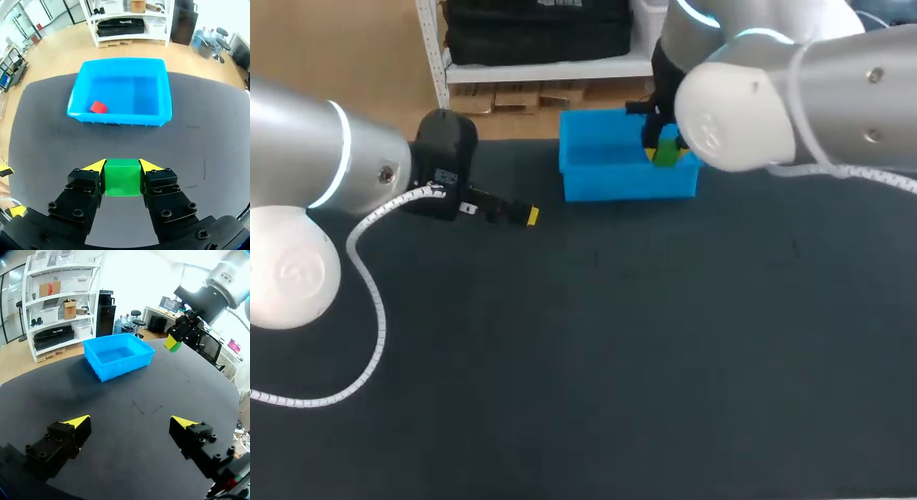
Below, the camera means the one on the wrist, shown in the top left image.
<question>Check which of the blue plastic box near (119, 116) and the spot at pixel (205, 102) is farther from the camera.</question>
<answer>the spot at pixel (205, 102)</answer>
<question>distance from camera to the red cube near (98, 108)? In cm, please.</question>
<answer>approximately 26.6 centimetres</answer>
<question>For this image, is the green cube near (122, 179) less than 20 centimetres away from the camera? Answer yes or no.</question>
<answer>yes</answer>
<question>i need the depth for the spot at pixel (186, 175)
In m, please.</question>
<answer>approximately 0.225 metres</answer>
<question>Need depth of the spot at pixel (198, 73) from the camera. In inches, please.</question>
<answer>approximately 43.9 inches</answer>
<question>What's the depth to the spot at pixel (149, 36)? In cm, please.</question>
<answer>approximately 119.9 centimetres</answer>
